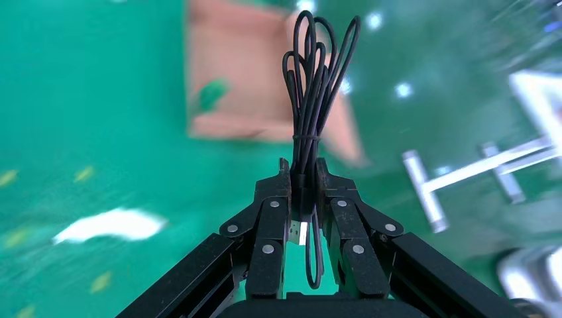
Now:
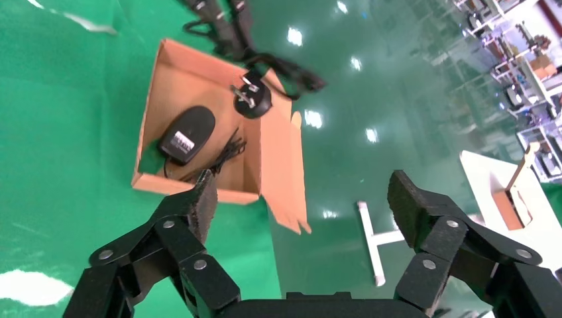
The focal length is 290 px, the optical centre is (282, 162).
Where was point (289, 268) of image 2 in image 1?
hidden
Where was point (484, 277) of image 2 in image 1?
on the gripper
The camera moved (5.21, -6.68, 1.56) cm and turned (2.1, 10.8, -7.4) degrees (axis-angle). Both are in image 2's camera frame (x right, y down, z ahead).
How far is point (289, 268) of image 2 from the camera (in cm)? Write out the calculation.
In image 1: hidden, so can't triangulate
Depth ~ 52.4 cm
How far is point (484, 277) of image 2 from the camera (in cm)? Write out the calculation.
In image 1: it moves with the camera, so can't triangulate
Depth ~ 9.6 cm
